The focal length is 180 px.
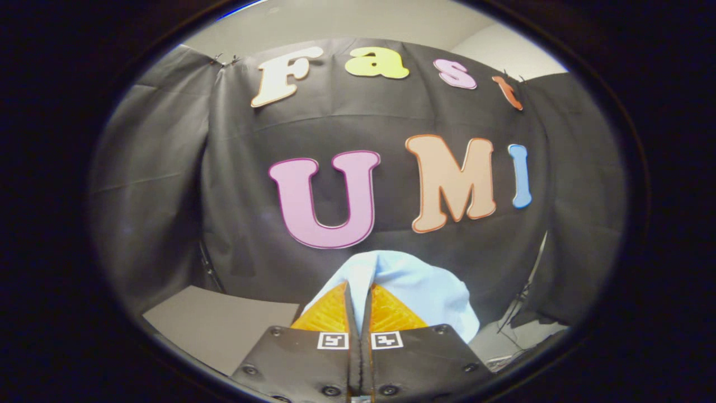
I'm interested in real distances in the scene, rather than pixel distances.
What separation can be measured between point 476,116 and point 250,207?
82.3 cm

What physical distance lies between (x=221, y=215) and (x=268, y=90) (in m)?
0.51

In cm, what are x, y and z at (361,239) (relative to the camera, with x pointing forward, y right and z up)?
(49.7, -0.3, -9.7)

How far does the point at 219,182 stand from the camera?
46.5cm

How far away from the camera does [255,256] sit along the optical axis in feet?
1.65

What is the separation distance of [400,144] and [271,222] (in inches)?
17.66

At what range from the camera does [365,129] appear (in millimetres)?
456

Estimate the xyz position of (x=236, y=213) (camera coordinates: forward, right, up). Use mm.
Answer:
(484, -396, -16)

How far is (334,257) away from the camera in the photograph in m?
0.51

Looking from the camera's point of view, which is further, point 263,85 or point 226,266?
point 226,266

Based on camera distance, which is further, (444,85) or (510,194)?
(510,194)

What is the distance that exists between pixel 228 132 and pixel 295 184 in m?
0.35

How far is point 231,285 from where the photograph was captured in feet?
1.68

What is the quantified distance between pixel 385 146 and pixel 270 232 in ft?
1.42

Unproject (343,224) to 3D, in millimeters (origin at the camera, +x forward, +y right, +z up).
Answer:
(491, -49, -47)

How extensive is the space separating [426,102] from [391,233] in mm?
476

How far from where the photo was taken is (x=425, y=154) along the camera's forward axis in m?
0.47

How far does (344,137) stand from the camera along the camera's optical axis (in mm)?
457

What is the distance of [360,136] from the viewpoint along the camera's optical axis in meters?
0.46

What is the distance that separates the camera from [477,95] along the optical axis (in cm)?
46.0

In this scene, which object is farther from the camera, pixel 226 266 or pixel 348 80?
pixel 226 266
